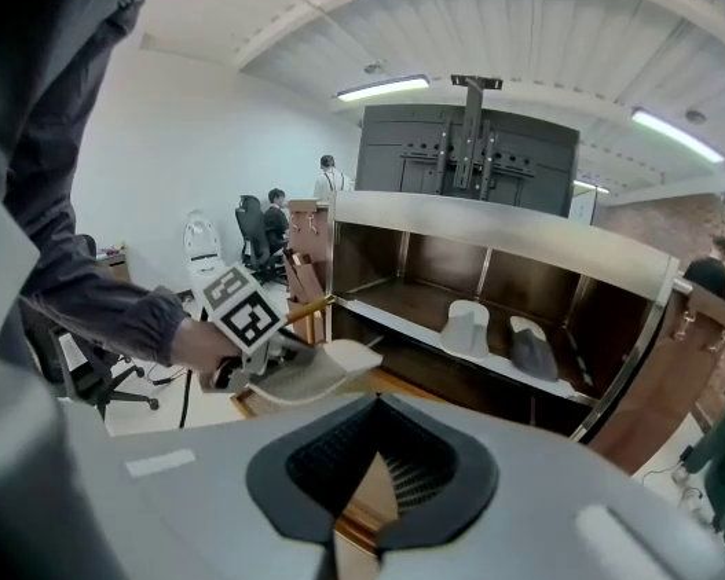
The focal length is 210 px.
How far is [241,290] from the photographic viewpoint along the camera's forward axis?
0.23 meters

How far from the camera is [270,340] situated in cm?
27.4

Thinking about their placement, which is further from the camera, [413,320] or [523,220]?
[413,320]

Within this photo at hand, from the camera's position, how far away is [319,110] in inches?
100.35

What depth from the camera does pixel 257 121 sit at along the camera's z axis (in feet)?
6.62

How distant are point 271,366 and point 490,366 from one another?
1.419 feet

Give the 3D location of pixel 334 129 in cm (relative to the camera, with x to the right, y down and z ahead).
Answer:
(-48.1, -255.8, 285.4)

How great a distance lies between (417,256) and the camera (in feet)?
2.83

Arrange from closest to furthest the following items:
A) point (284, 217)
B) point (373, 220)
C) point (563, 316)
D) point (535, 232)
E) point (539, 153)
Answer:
point (535, 232) → point (373, 220) → point (563, 316) → point (539, 153) → point (284, 217)

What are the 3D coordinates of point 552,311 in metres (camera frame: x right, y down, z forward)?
(0.673, 0.078, 0.571)

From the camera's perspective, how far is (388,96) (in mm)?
2275

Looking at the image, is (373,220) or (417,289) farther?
(417,289)

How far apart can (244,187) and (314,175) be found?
3.577 ft

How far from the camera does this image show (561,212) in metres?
0.73

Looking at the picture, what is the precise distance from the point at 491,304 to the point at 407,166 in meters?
0.79

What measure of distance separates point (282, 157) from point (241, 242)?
1.25 metres

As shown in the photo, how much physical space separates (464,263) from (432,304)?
0.24m

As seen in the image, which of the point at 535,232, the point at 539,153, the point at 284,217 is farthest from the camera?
the point at 284,217

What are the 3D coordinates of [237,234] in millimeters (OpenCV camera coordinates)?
(-1528, -670, 2317)

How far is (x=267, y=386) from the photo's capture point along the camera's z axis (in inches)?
11.68

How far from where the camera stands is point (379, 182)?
42.12 inches

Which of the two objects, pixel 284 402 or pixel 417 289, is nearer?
pixel 284 402

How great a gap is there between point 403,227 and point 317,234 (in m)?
0.31
